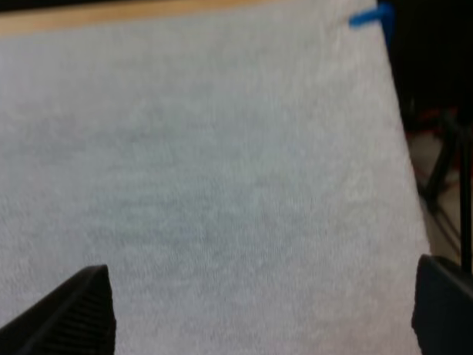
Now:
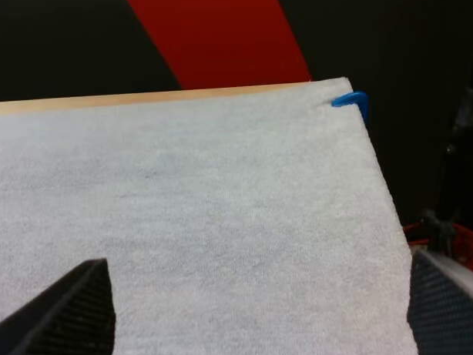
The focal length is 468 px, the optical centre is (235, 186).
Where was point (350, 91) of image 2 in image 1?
[372, 2]
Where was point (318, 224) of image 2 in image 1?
[328, 211]
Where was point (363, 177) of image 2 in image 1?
[382, 142]
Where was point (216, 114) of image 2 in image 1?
[208, 41]
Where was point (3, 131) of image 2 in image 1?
out of view
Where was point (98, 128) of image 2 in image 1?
[70, 64]
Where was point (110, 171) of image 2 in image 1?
[90, 131]
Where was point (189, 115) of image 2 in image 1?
[175, 42]
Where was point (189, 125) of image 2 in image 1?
[177, 59]
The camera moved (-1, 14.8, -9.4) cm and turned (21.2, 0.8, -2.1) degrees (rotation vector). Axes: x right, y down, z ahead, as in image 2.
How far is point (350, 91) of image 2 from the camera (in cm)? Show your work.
Same point in image 1: (372, 2)
Lens distortion: small
Without the rotation = (372, 2) rotated by (-21.2, -0.8, 2.1) degrees = (359, 189)
Disparity in y = 189 - 91 = 98 px
Pixels from centre = 189 - 186 = 3 px
Depth = (focal length · move down - pixels from centre · move ahead) / disparity = (468 · 14.8 - 3 · (-9.4)) / 98 = (6926.4 - (-28.2)) / 98 = 6954.6 / 98 = 71.0 cm
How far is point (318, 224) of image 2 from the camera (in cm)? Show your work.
Same point in image 1: (328, 211)
Lens distortion: small
Without the rotation = (328, 211) rotated by (-21.2, -0.8, 2.1) degrees = (325, 400)
Disparity in y = 400 - 224 = 176 px
Pixels from centre = 400 - 186 = 214 px
Depth = (focal length · move down - pixels from centre · move ahead) / disparity = (468 · 14.8 - 214 · (-9.4)) / 176 = (6926.4 - (-2011.6)) / 176 = 8938 / 176 = 50.8 cm
